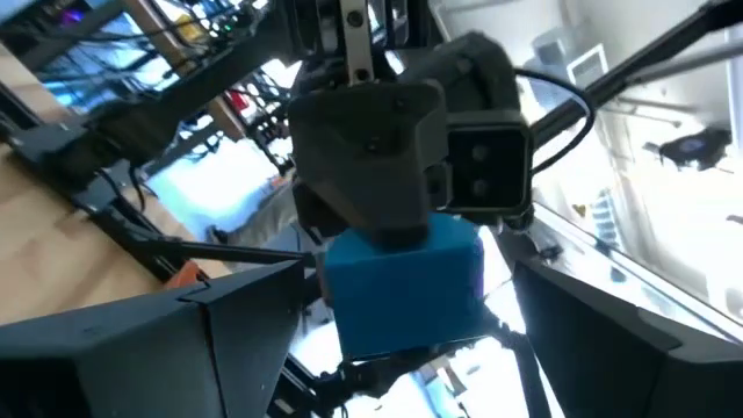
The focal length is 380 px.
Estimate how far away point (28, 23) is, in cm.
192.9
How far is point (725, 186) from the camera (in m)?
2.383
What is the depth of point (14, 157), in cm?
46.6
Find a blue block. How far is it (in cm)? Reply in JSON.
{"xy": [406, 294], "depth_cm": 9.7}
